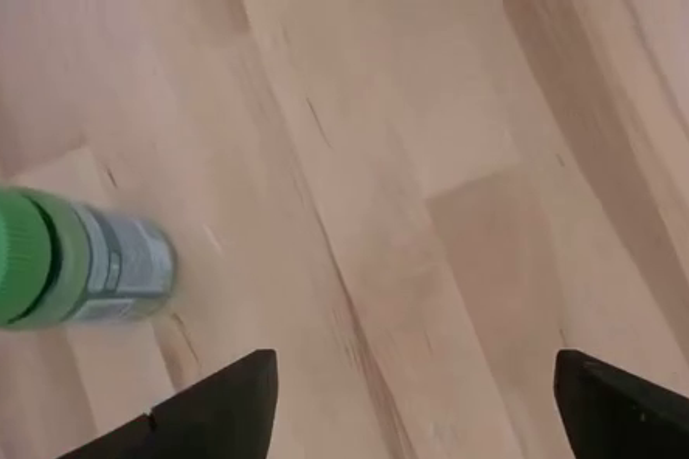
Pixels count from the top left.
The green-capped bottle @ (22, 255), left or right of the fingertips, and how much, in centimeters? For the green-capped bottle @ (22, 255): 11.1 cm left.
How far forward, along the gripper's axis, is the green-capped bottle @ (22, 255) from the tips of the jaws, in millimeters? 40 mm from the fingertips.
